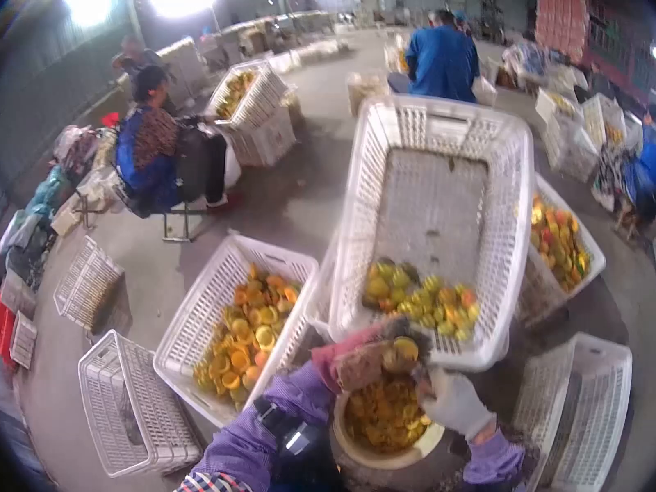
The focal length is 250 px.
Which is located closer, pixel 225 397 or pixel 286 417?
pixel 286 417

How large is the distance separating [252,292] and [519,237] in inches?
31.24

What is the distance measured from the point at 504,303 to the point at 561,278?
0.453m

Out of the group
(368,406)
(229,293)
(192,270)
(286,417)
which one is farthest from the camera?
(192,270)

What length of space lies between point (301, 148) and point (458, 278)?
4.161 feet

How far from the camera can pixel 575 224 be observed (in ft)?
1.922

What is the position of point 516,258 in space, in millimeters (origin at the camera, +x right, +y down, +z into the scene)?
(354, 22, 378)

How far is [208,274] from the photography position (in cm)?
73.6

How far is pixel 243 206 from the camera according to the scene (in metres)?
1.336

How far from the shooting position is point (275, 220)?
4.018 ft

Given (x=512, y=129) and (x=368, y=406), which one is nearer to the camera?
(x=512, y=129)

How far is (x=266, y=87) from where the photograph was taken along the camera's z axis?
4.312ft

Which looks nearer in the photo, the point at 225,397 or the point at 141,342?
the point at 225,397

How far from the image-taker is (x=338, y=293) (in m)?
0.483

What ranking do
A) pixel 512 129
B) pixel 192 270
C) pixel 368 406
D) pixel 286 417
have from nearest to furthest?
pixel 286 417, pixel 512 129, pixel 368 406, pixel 192 270

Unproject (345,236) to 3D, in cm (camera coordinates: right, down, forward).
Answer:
(3.3, -1.9, 47.8)

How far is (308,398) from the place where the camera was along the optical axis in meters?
0.295

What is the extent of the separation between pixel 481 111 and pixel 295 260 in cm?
61.2

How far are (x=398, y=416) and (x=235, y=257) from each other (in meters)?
0.710

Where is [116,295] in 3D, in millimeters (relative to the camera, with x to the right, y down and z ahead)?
(-1304, 292, 1110)

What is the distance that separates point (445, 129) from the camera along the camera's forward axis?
0.495m

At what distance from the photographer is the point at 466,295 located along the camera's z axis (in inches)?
23.99

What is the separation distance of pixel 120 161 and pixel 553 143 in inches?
101.55
